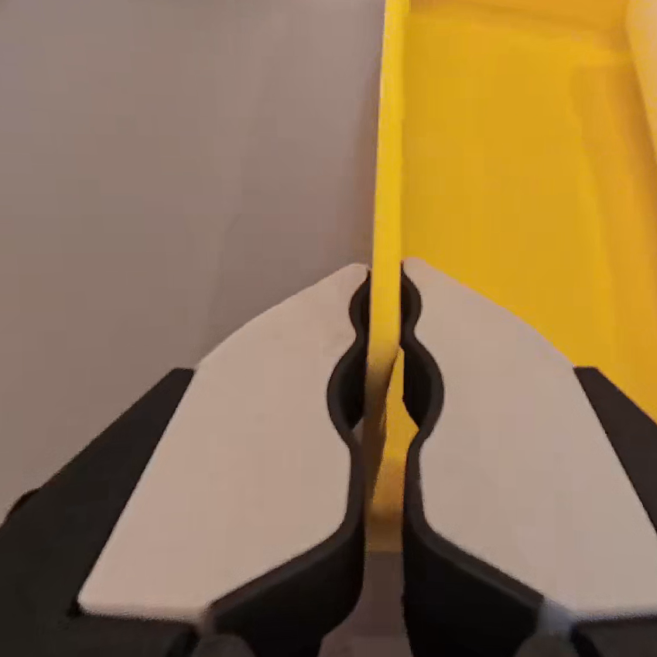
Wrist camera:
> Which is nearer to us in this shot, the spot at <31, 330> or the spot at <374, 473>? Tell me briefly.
Going with the spot at <374, 473>.
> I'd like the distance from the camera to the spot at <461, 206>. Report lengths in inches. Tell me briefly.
Roughly 9.7 in from the viewpoint.
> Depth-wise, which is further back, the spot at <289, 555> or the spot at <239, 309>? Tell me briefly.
Probably the spot at <239, 309>.
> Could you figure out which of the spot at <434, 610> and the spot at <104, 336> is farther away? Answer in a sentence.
I'd go with the spot at <104, 336>.
